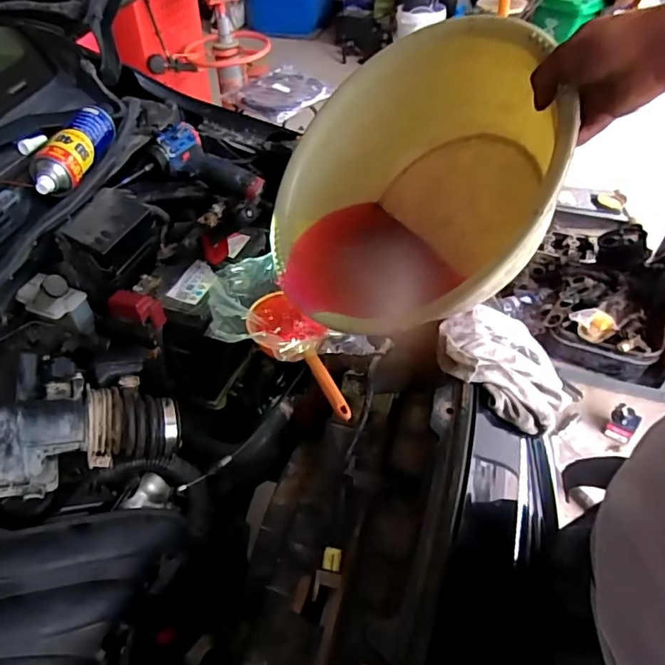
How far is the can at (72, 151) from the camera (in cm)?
77.6
